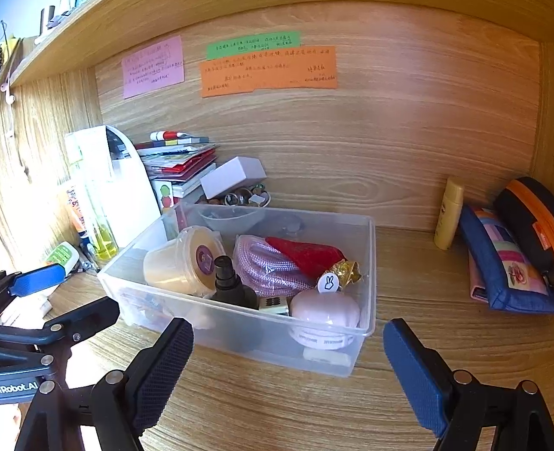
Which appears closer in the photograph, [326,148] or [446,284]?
[446,284]

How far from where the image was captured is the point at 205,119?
0.403 m

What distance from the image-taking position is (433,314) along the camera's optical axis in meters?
0.240

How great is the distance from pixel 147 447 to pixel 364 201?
41.2 centimetres

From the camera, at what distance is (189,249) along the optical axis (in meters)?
0.223

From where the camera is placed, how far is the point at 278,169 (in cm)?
41.1

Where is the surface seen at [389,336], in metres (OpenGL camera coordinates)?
(0.048, -0.046, -0.098)

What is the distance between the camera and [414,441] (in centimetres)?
13.1

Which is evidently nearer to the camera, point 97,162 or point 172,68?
point 97,162

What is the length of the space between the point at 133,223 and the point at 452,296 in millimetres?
463

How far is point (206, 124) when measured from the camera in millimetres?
406

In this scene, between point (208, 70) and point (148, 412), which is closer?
point (148, 412)

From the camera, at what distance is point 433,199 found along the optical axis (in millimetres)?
356

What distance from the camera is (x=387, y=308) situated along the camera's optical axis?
258 mm

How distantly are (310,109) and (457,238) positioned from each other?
30.2 centimetres

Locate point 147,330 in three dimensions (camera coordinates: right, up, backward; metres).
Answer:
(-0.147, -0.114, -0.256)

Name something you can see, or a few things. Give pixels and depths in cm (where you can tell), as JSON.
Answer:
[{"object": "clear plastic bin", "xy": [244, 334]}, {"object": "black pump bottle", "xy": [229, 287], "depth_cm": 19.7}, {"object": "cream tub", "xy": [182, 263], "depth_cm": 21.8}, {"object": "pink round case", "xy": [325, 308], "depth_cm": 20.2}, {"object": "yellow tube", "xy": [448, 214], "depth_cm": 30.9}]

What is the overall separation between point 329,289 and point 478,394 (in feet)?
0.559
